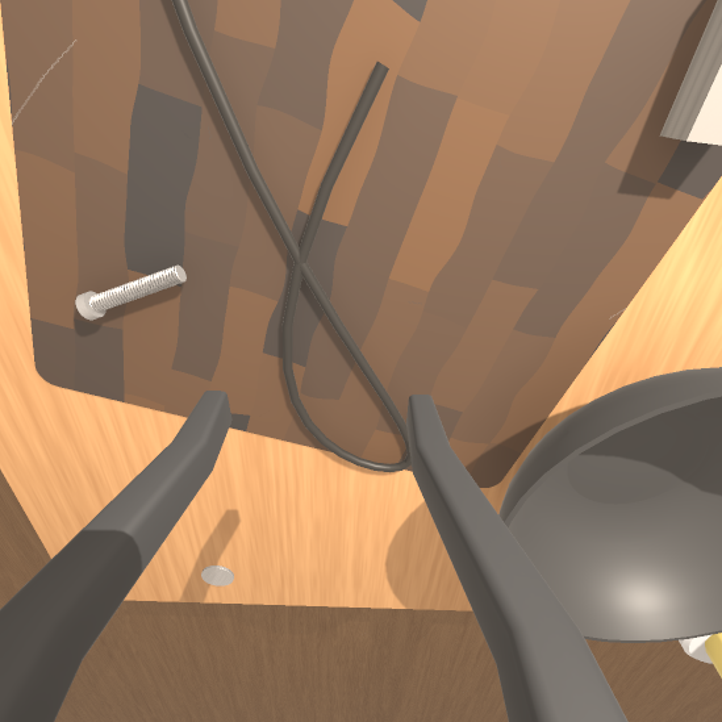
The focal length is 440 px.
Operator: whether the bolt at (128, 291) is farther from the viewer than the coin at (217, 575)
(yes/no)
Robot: No
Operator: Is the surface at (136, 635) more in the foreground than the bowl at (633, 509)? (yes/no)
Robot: No
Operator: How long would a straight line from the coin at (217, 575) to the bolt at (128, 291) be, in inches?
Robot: 9.1 inches or so.
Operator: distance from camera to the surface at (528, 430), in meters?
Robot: It's 0.250 meters away.
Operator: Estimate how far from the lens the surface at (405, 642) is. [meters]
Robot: Somewhere near 2.102 meters.
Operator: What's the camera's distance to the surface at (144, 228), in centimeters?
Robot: The surface at (144, 228) sits about 18.9 centimeters away.
